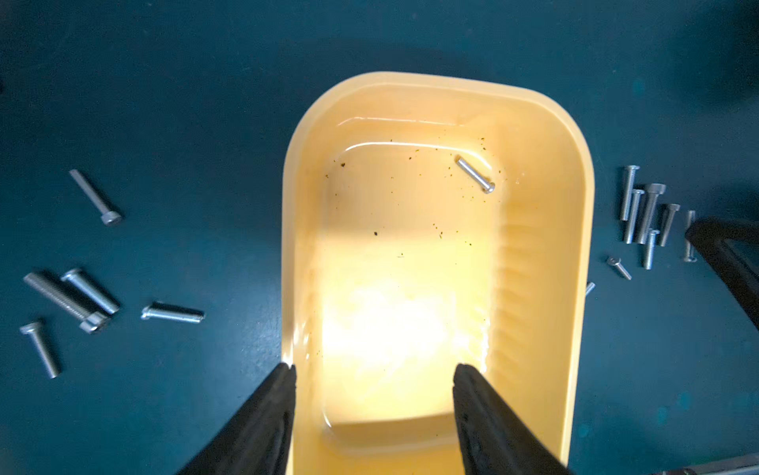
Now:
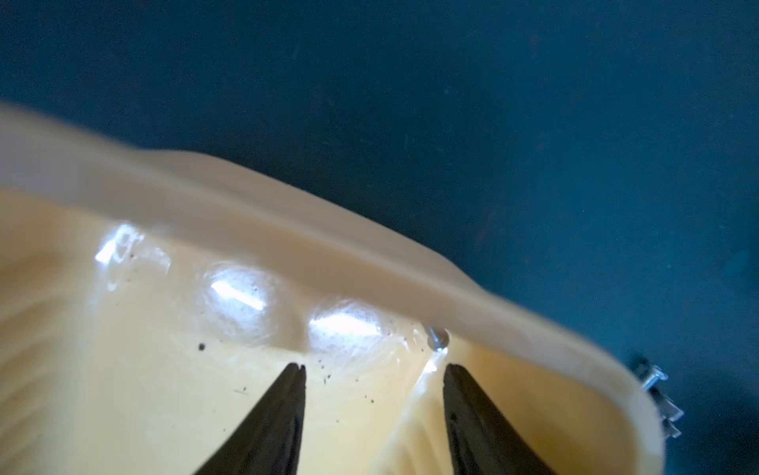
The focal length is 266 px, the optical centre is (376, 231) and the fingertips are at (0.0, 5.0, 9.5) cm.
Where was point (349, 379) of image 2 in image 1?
[452, 232]
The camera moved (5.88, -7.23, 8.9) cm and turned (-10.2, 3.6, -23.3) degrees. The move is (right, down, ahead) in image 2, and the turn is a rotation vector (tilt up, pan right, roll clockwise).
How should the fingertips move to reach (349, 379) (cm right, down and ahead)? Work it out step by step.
Match in image 1: (452, 232)
Lens distortion: small
With the camera's turn undone = (452, 232) rotated by (10.2, -3.6, 23.3) degrees = (438, 212)
Disparity in y = 212 - 379 = -167 px
Pixels from centre = 212 - 231 = -19 px
Depth = (focal length · move down - pixels from centre · move ahead) / disparity = (266 · (-7.23) - (-19) · 8.9) / (-167) = (-1923.18 - (-169.1)) / (-167) = -1754.08 / (-167) = 10.5 cm
Right of the camera ≈ -1.1 cm
Down from the camera ≈ 5.5 cm
From the fingertips = (right, down, depth) - fingertips = (-1.1, 5.5, 10.5) - (0.0, 5.0, 9.5) = (-1.1, 0.5, 1.0) cm
Would closing now pinch that exact spot? maybe
